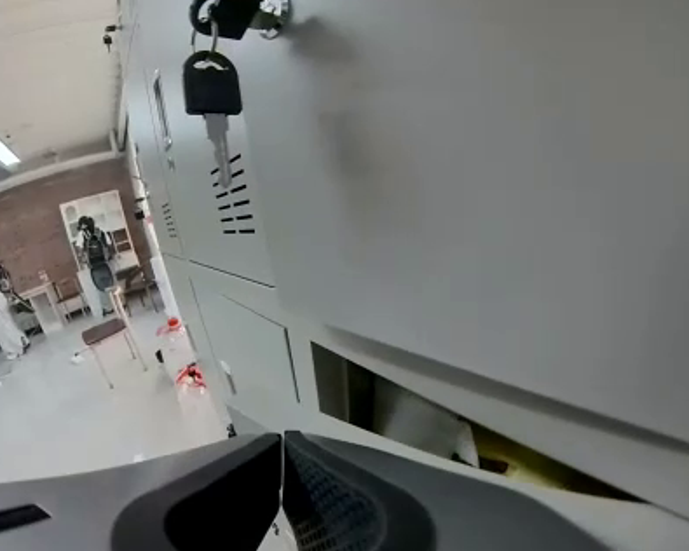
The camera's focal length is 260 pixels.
distance from camera to the key at [211, 75]? Measure in centimetres. A rough figure will do. 8 cm
From the camera's point of view, which is nearer: the surface at [196, 370] or the surface at [363, 79]? The surface at [363, 79]
Please identify which of the surface at [117, 403] and the surface at [428, 365] is nearest the camera. The surface at [428, 365]
Distance of the surface at [194, 89] from the lens? Measure in centimetres. A rough figure will do. 8 cm
I'd like the distance from the camera to the surface at [323, 455]. Measure in centimetres. A rough figure will do. 8 cm
How far away from the viewer does the surface at [227, 473] sit? Measure in centimetres. A rough figure will do. 6 cm
